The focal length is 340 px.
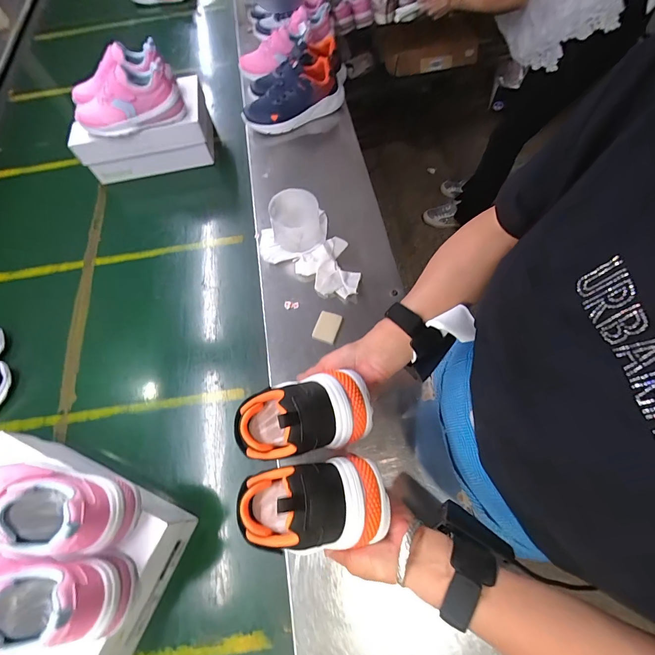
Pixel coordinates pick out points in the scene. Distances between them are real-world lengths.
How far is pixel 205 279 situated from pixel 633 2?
1.144 metres

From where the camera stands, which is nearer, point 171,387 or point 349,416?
point 349,416

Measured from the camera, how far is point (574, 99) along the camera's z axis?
1.011 meters

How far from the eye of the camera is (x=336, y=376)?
0.369m

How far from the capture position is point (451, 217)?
150.2 centimetres

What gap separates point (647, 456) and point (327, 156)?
829 mm

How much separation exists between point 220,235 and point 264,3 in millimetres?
820

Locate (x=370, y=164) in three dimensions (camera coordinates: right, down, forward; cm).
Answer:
(22.6, -84.7, 179.2)

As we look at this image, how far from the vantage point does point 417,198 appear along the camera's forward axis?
1.672 meters

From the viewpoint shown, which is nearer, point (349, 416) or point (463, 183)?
point (349, 416)

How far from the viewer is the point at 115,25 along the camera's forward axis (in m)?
1.144

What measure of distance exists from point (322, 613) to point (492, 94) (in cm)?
211.2

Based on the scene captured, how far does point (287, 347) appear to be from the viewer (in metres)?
0.620

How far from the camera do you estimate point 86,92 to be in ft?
2.512

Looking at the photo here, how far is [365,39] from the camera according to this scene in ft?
4.431

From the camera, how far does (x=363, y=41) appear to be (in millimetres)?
1365

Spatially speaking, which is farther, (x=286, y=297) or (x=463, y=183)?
(x=463, y=183)

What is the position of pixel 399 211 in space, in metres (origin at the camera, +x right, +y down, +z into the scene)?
(0.349, -0.560, 1.666)

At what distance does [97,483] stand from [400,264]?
4.132ft

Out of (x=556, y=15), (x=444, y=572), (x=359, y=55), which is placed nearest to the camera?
(x=444, y=572)

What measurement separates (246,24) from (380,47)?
0.622m

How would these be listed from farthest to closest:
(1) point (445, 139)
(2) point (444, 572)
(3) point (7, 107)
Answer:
(1) point (445, 139) → (3) point (7, 107) → (2) point (444, 572)

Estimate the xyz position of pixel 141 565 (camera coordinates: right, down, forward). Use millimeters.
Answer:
(-219, 281, 407)
